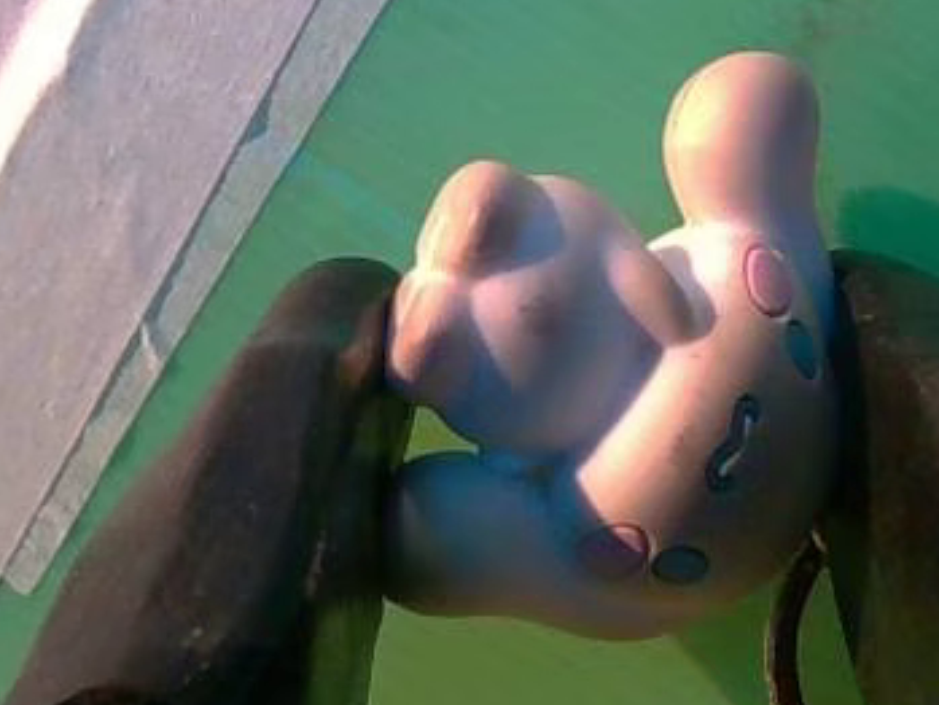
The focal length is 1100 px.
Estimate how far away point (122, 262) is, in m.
0.123
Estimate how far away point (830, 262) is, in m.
0.090
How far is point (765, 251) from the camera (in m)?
0.084
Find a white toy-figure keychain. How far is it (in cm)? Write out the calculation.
Pixel: (639, 388)
Endpoints: (391, 349), (824, 344)
Size in the image = sqrt((824 - 391)^2 + (349 - 344)^2) = 433 px
Real size ≈ 3.3 cm
Distance = focal length * real size / size in the image = 1100 * 3.3 / 433 = 8.4 cm
